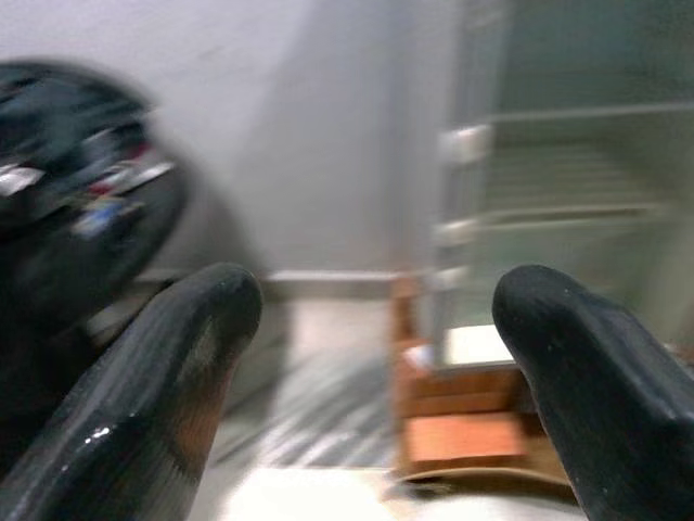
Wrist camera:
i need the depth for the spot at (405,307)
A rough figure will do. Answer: The spot at (405,307) sits about 102 cm away.
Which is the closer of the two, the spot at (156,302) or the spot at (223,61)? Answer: That would be the spot at (156,302).
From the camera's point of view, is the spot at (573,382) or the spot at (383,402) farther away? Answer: The spot at (383,402) sits farther back.
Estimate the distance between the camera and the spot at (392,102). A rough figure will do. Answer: It's about 93 cm away.
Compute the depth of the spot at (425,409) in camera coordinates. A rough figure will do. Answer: Roughly 87 cm.
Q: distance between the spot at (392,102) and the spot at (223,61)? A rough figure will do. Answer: Best guess: 36 cm.
